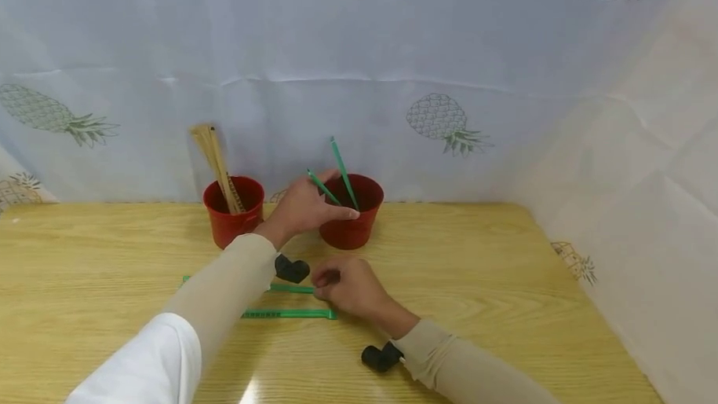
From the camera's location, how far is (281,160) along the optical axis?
0.613 meters

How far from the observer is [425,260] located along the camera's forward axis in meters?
0.659

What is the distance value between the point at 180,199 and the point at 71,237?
0.625 ft

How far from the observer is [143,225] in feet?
1.979

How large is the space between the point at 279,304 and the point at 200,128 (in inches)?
12.68

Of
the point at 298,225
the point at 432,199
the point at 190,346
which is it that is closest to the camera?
the point at 190,346

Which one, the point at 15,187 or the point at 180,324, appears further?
the point at 15,187

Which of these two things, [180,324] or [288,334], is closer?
[180,324]

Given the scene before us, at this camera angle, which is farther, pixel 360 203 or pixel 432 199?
pixel 432 199

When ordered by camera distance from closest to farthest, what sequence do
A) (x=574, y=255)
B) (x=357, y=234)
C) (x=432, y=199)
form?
(x=357, y=234)
(x=574, y=255)
(x=432, y=199)

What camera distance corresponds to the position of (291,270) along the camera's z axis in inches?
18.68

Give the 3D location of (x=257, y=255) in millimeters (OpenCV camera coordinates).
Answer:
(-117, 70, 410)

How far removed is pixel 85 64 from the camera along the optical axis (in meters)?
0.419

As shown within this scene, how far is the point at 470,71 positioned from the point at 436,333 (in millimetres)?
395

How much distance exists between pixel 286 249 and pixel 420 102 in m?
0.355

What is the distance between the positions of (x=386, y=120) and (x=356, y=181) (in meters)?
0.123

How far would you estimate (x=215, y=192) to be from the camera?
0.556m

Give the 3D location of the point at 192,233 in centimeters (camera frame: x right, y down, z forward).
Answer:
(-29.8, 6.3, 61.3)

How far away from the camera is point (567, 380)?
1.819 feet

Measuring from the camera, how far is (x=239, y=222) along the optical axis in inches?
21.60

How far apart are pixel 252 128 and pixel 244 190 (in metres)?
0.112

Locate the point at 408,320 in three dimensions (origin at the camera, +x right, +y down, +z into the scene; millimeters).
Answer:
(60, 163, 470)

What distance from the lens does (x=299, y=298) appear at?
0.566 meters
